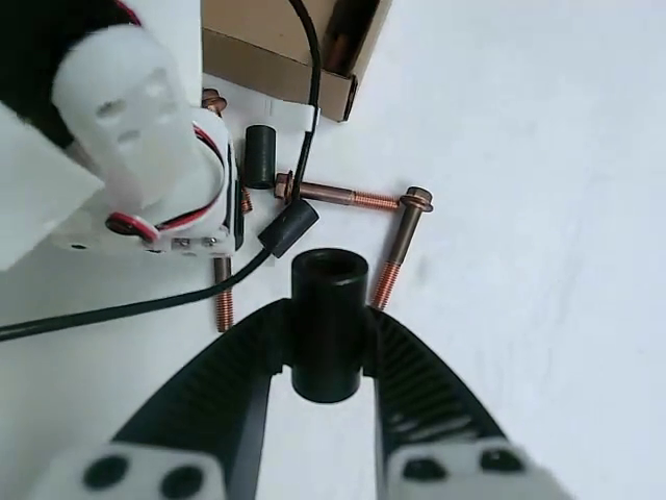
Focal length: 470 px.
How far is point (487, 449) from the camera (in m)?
0.080
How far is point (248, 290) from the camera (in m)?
0.266
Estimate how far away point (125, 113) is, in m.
0.089
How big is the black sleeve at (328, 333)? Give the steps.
Physical size ≈ 4.2 cm
Endpoints: (326, 403), (331, 248)
Size in the image = sqrt((331 - 326)^2 + (403 - 248)^2) = 155 px
